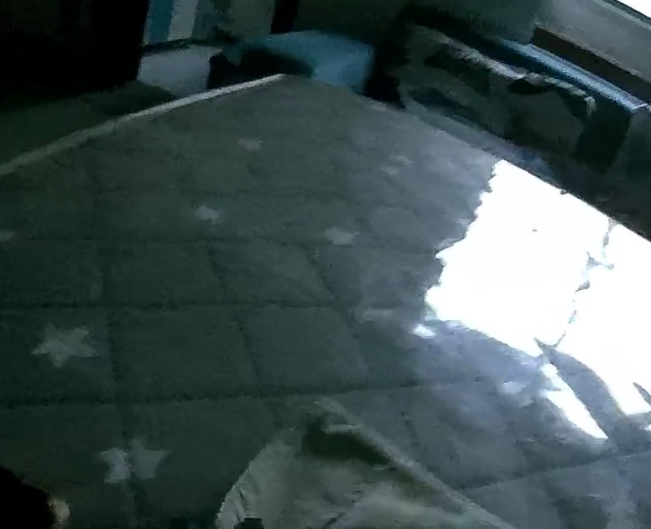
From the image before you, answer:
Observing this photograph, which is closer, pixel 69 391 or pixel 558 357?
pixel 69 391

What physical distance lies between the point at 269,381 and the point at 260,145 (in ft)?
0.839

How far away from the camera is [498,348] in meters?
0.318

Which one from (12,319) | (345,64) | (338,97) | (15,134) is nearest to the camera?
(12,319)

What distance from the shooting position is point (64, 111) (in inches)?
92.53

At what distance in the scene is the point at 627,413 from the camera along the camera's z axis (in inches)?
12.22

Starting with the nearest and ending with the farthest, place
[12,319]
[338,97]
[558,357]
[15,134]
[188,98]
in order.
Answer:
[12,319]
[558,357]
[188,98]
[338,97]
[15,134]

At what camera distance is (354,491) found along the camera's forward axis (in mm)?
192

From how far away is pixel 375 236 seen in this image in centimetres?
38.1

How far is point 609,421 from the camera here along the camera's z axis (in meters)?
0.296

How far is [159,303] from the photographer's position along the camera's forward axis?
0.863 ft

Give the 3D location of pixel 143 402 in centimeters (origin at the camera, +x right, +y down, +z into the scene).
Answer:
(-6.4, 4.9, 21.2)

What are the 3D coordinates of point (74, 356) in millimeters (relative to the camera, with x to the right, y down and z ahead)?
(-94, 33, 220)

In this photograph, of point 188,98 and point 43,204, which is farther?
point 188,98

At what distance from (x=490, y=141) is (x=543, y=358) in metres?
1.463

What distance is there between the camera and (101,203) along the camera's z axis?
1.060ft

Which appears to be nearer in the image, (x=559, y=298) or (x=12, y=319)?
(x=12, y=319)

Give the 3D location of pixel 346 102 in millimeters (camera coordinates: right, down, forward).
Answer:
(25, -168, 636)

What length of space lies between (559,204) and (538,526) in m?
0.423

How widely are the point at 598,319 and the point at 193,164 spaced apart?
286 millimetres

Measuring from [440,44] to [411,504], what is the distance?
5.855 ft

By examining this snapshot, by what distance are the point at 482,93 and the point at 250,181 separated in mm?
1498

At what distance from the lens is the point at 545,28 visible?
205.5 centimetres
